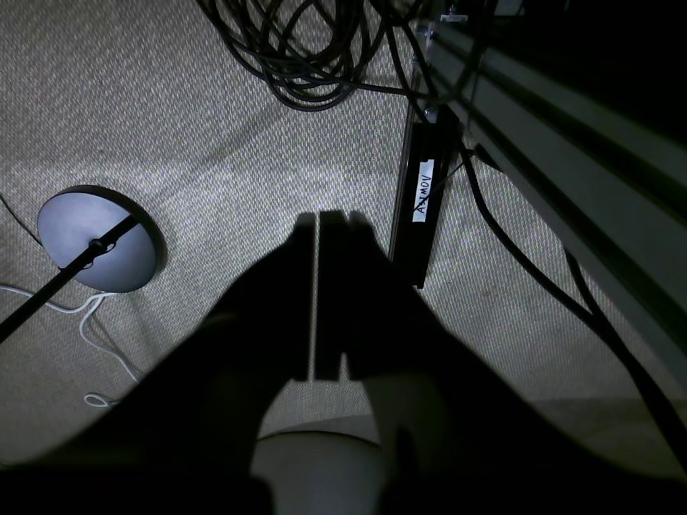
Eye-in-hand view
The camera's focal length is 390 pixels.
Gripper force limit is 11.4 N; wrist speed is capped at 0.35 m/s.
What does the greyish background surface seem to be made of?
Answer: Woven fabric or carpet
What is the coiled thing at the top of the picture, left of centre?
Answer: Cable
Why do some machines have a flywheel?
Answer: A flywheel stores rotational energy and helps keep the machine's speed steady.
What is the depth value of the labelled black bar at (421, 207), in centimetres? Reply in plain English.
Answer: Maybe 91.4 cm.
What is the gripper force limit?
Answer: The gripper force limit is 11.4 N.
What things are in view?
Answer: Black and white cables, a round grey base with a black pole, a black bar with a white label, a pale ridged surface and dark gripper fingers over a greyish carpet-like surface.
